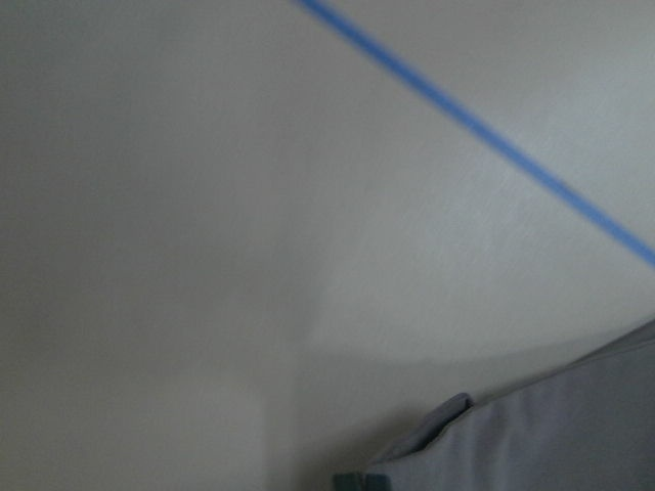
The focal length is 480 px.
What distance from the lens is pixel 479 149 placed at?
25.8 centimetres

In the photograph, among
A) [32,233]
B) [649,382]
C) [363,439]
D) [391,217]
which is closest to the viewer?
[32,233]

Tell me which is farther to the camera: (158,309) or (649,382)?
(649,382)

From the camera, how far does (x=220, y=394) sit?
0.668 feet

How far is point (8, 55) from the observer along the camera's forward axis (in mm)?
203

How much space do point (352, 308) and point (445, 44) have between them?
15.5 centimetres

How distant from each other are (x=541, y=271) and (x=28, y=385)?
246mm

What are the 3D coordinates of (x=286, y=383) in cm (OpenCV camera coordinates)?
(-1.9, 6.0, 21.2)

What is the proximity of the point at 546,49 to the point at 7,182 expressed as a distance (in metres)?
0.289

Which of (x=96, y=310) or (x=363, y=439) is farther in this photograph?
(x=363, y=439)

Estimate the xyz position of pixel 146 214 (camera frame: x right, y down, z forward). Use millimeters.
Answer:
(-79, -15, 207)

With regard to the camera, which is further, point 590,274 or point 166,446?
point 590,274

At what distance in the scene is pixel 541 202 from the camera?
263mm

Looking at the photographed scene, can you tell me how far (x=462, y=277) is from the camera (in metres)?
0.243

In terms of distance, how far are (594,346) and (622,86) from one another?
162 mm

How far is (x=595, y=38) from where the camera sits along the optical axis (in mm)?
293

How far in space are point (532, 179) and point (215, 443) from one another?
0.211 meters

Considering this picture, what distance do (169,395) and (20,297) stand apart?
71mm

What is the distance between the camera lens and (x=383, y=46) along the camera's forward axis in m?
0.252

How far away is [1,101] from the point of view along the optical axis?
19.9 centimetres

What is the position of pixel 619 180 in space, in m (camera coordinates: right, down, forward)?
(0.172, -0.040, 0.281)

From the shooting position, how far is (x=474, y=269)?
245 millimetres

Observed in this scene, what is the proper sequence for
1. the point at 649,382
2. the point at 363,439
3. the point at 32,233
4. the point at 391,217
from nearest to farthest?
the point at 32,233
the point at 363,439
the point at 391,217
the point at 649,382
